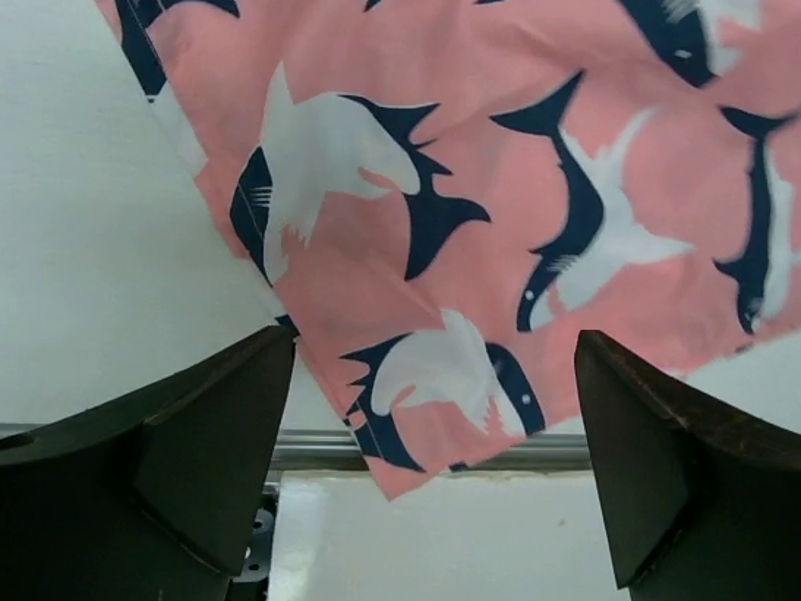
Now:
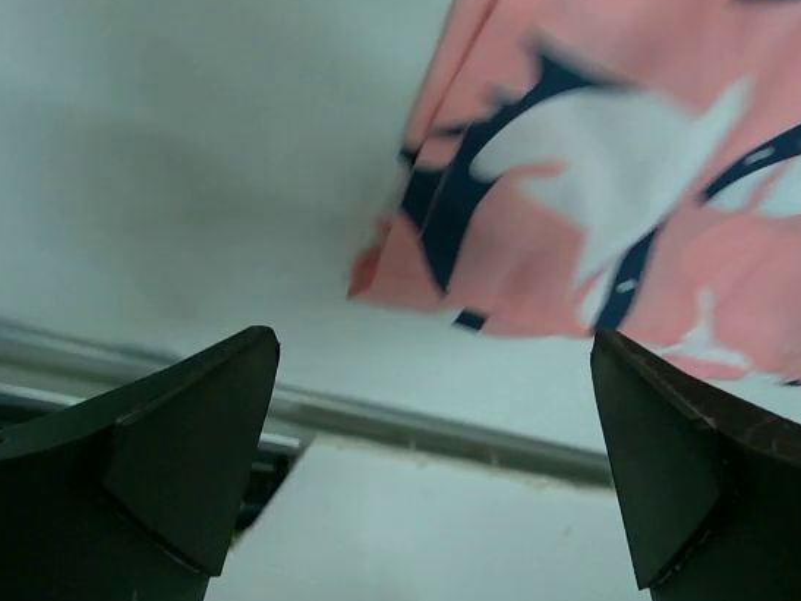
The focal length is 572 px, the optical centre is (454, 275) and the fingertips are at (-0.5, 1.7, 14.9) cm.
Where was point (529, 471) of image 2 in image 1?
[491, 469]
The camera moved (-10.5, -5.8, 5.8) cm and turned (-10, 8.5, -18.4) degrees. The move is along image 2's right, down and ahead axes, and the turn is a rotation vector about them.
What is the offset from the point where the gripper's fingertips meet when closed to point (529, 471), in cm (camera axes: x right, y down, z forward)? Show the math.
Match in image 1: (491, 469)
Lens distortion: small
Without the rotation = (491, 469) rotated by (10, -8.5, 18.4) degrees = (362, 354)
Parallax in x = 362 - 529 = -167 px
Pixels from centre = 362 - 454 = -92 px
Depth = (focal length * move right - pixels from centre * move ahead) / parallax = (572 * (-10.5) - (-92) * 5.8) / (-167) = (-6006 - (-533.6)) / (-167) = -5472.4 / (-167) = 32.8 cm
Right of the camera = (x - centre x) * depth / focal length = (529 - 454) * 32.8 / 572 = 4.3 cm
Down from the camera = (y - centre y) * depth / focal length = (471 - 275) * 32.8 / 572 = 11.2 cm
Offset = (right, down, depth) - fingertips = (4.3, 11.2, 32.8) - (-0.5, 1.7, 14.9) = (4.8, 9.5, 17.9) cm
Between the fingers? no
